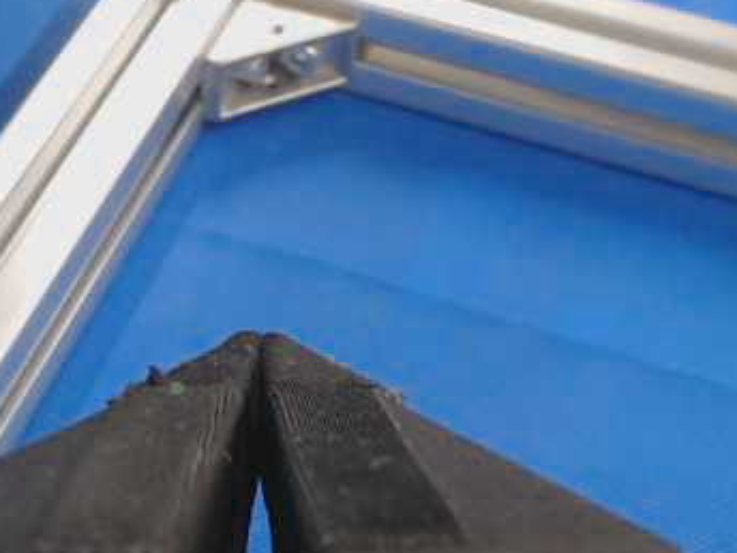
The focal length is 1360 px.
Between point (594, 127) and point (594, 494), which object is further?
point (594, 127)

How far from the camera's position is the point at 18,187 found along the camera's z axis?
292mm

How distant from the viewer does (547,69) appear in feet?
1.100

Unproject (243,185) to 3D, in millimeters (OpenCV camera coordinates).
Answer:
(-30, -22, 327)

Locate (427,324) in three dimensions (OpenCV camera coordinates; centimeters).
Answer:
(1.3, 1.1, 30.4)

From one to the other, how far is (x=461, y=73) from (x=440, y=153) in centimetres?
2.1

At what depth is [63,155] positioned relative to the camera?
308 mm

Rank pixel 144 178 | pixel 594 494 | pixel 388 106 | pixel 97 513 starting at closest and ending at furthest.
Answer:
1. pixel 97 513
2. pixel 594 494
3. pixel 144 178
4. pixel 388 106

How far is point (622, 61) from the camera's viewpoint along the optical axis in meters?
0.330

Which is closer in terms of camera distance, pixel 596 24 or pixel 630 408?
pixel 630 408

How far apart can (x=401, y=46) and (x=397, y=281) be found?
0.069 m

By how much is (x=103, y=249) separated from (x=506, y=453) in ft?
0.322

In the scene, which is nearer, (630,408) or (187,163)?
(630,408)

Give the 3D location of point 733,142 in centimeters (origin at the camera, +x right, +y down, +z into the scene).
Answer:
(8.7, -3.2, 33.8)

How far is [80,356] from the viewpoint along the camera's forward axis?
0.286 m

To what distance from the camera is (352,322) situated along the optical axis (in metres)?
0.302

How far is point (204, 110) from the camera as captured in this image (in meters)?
0.337

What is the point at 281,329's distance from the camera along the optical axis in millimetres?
298

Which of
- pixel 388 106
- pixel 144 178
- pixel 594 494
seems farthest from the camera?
pixel 388 106

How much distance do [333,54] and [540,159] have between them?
0.058 m

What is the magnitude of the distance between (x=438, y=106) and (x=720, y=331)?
9.0cm

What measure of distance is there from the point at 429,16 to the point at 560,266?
0.069 meters

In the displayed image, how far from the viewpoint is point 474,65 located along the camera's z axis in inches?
13.55
